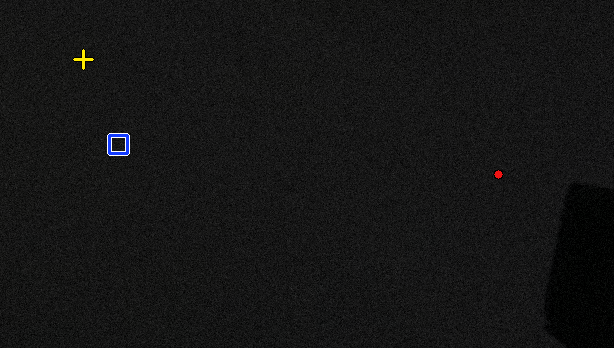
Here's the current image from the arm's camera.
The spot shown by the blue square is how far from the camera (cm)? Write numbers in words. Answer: twenty-one centimetres
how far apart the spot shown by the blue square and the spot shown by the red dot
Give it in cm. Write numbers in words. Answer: thirteen centimetres
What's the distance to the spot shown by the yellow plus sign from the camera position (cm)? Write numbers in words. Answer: twenty-four centimetres
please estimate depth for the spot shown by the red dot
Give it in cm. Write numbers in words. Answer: twenty-four centimetres
